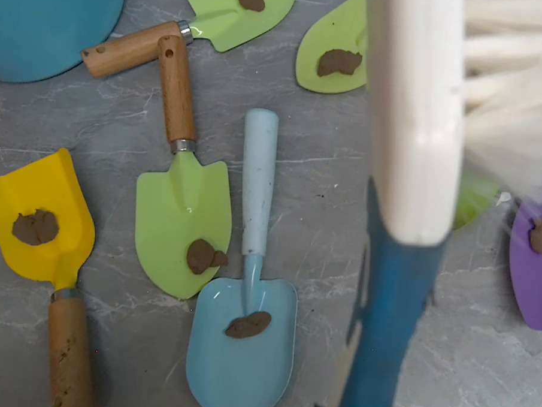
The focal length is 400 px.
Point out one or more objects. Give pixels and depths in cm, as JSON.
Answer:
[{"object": "white-bristled brush", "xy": [418, 45], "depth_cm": 4.7}]

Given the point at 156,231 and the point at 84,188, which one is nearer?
the point at 156,231

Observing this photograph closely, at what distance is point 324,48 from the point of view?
1.133ft

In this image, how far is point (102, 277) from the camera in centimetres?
32.9

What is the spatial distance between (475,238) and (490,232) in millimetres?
13

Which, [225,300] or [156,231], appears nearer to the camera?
[225,300]

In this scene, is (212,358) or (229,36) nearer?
(212,358)

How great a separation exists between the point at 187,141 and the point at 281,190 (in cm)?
8.2

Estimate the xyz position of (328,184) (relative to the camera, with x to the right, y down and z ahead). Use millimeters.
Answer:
(46, -14, 311)

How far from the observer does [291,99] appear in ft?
1.126

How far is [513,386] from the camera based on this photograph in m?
0.237

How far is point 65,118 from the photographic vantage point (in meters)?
0.385

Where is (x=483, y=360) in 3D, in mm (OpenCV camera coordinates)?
(142, 98, 246)

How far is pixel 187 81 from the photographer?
13.36 inches

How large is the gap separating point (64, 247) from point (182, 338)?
0.113m

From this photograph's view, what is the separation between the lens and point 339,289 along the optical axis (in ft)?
0.930

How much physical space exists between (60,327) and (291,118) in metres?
0.215

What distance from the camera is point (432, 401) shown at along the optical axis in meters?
0.246
